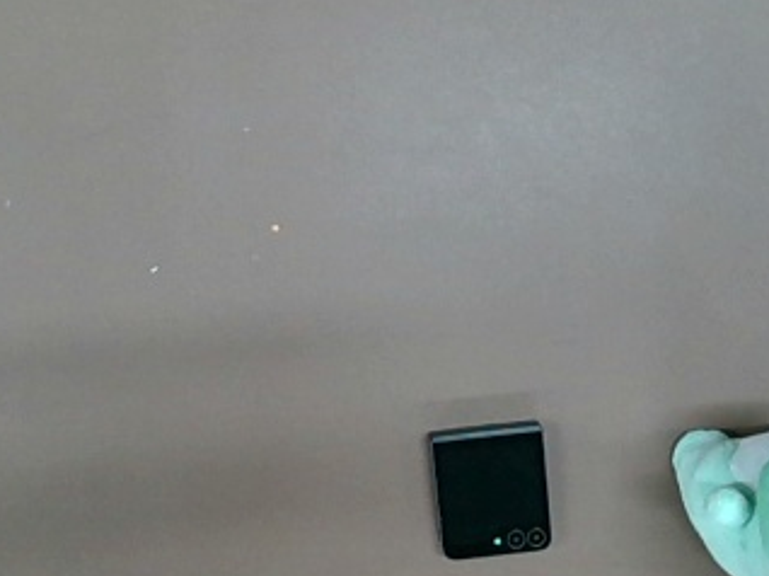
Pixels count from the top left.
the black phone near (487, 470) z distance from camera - 59.5 cm.
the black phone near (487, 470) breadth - 6.9 cm.
